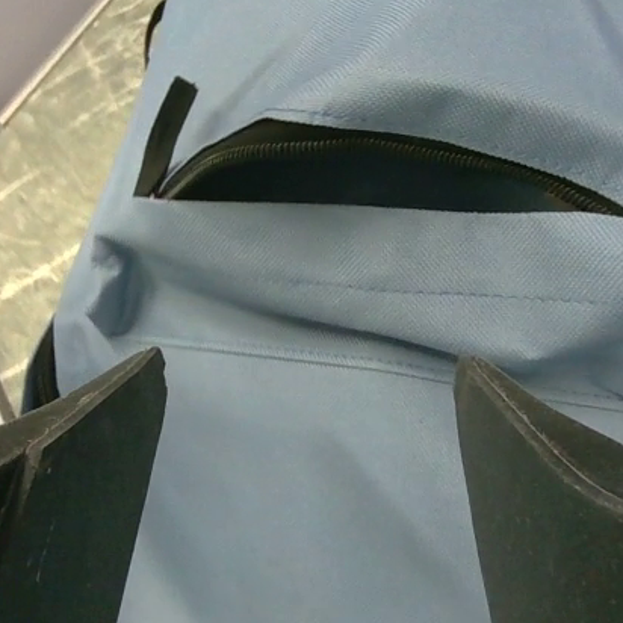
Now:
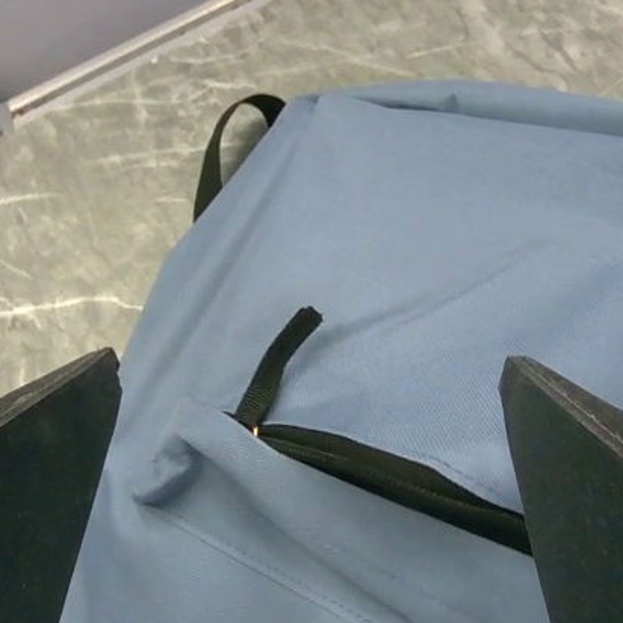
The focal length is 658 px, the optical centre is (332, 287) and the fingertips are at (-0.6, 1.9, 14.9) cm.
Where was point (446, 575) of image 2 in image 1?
[354, 247]
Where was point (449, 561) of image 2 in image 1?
[352, 232]
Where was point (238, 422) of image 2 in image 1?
[139, 197]
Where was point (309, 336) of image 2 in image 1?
[191, 106]
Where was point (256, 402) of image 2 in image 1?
[151, 174]
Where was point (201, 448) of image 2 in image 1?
[114, 234]
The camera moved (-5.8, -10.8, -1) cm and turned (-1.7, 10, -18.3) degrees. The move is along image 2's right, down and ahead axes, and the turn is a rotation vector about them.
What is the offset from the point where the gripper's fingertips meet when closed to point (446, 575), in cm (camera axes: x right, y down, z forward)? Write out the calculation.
In image 1: (354, 247)
Lens distortion: small
With the camera's turn undone = (354, 247) rotated by (1.7, -10, 18.3) degrees = (255, 218)
Shift in y = 218 - 575 = -357 px
Pixels from centre = 218 - 287 = -69 px
Depth = (focal length × move down - pixels from centre × move ahead) / shift = (658 × (-10.8) - (-69) × (-1)) / (-357) = (-7106.4 - 69) / (-357) = -7175.4 / (-357) = 20.1 cm
Right of the camera = (x - centre x) × depth / focal length = (446 - 332) × 20.1 / 658 = 3.5 cm
Down from the camera = (y - centre y) × depth / focal length = (575 - 287) × 20.1 / 658 = 8.8 cm
Offset = (right, down, depth) - fingertips = (3.5, 8.8, 20.1) - (-0.6, 1.9, 14.9) = (4.1, 6.9, 5.2) cm
Is that point where the fingertips would close? no
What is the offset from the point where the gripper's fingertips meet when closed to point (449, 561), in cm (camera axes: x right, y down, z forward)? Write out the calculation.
In image 1: (352, 232)
Lens distortion: small
With the camera's turn undone = (352, 232) rotated by (1.7, -10, 18.3) degrees = (258, 203)
Shift in y = 203 - 561 = -358 px
Pixels from centre = 203 - 287 = -84 px
Depth = (focal length × move down - pixels from centre × move ahead) / shift = (658 × (-10.8) - (-84) × (-1)) / (-358) = (-7106.4 - 84) / (-358) = -7190.4 / (-358) = 20.1 cm
Right of the camera = (x - centre x) × depth / focal length = (449 - 332) × 20.1 / 658 = 3.6 cm
Down from the camera = (y - centre y) × depth / focal length = (561 - 287) × 20.1 / 658 = 8.4 cm
Offset = (right, down, depth) - fingertips = (3.6, 8.4, 20.1) - (-0.6, 1.9, 14.9) = (4.2, 6.5, 5.2) cm
Is that point where the fingertips would close? no
